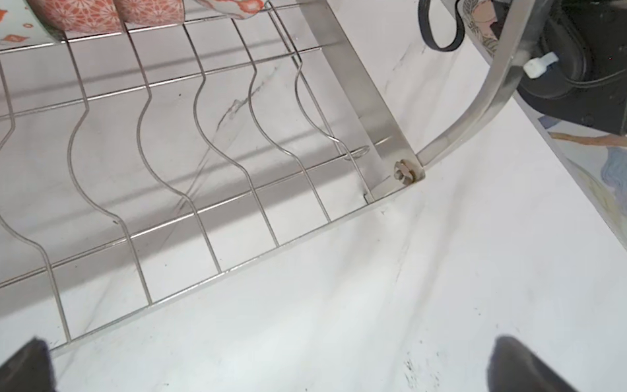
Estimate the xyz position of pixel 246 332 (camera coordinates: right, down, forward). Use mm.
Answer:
(-43, 76, 288)

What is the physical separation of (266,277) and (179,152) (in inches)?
3.88

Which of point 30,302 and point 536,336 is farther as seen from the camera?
point 536,336

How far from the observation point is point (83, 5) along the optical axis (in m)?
0.20

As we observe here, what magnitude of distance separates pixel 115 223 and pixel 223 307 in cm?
8.3

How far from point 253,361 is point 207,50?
21.1 centimetres

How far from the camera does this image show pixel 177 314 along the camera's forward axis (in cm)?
27.4

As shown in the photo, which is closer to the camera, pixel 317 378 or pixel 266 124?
pixel 317 378

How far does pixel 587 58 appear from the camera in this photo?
8.87 inches

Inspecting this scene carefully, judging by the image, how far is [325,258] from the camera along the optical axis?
0.33 m

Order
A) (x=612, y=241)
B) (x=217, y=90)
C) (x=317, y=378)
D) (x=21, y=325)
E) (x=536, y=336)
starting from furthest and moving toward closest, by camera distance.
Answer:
(x=612, y=241), (x=536, y=336), (x=217, y=90), (x=317, y=378), (x=21, y=325)

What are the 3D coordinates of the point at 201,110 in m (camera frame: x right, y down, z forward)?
(-0.084, -0.060, 0.319)

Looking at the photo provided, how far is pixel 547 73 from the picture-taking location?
0.24 meters

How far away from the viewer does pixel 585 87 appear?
23.2cm

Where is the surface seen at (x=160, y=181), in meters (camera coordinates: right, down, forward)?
(-0.103, -0.010, 0.290)

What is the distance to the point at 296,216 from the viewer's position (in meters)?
0.33

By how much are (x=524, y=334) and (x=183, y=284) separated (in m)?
0.26

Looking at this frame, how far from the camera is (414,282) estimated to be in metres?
0.35

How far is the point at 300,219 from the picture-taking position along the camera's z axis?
327 mm

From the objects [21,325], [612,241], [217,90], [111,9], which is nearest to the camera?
[111,9]

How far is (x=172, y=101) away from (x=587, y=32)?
25.6 cm

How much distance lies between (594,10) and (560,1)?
0.02 meters

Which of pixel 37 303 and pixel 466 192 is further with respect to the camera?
pixel 466 192
